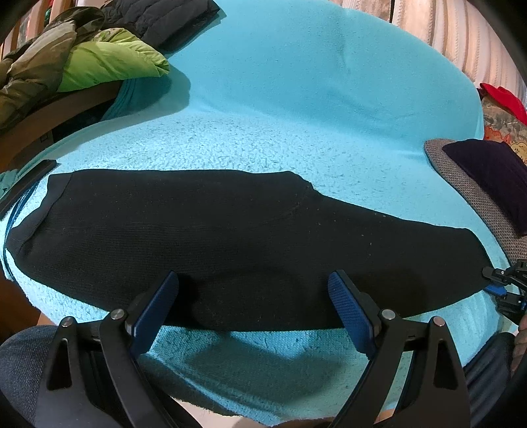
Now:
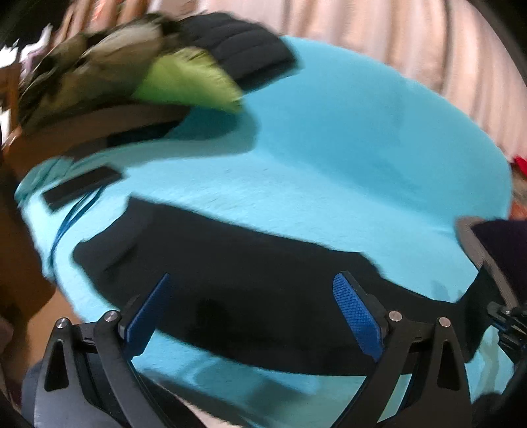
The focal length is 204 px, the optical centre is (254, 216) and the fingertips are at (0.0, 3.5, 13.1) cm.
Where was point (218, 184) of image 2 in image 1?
[142, 142]
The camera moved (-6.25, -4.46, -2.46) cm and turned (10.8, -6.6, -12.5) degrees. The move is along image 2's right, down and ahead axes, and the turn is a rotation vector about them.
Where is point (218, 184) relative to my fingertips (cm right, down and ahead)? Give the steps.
Same point in image 1: (142, 142)
Lens distortion: too large to triangulate
Estimated depth ≈ 35.9 cm
Right of the camera = (x - centre x) × depth / focal length = (218 - 254) × 35.9 / 204 = -6.3 cm
Down from the camera = (y - centre y) × depth / focal length = (184 - 216) × 35.9 / 204 = -5.6 cm
Offset = (right, down, depth) - fingertips = (-6.3, -5.6, 35.9) - (0.0, 3.5, 13.1) = (-6.3, -9.1, 22.8) cm
Between the fingers? no
